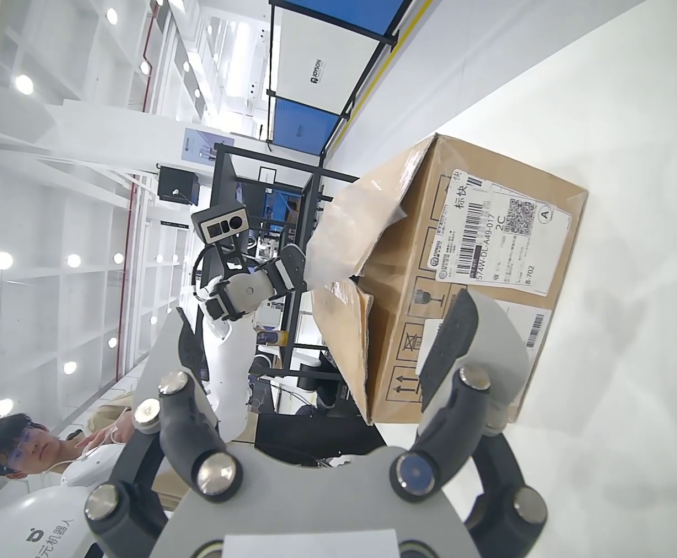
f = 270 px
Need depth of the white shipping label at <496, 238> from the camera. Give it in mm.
roughly 225 mm
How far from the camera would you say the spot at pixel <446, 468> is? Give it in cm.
roughly 6 cm
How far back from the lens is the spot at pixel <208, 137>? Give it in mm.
roughly 3825 mm
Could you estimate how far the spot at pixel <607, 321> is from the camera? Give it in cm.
roughly 21 cm
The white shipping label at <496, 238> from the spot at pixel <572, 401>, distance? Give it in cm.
roughly 16 cm
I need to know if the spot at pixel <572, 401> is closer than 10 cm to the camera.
no
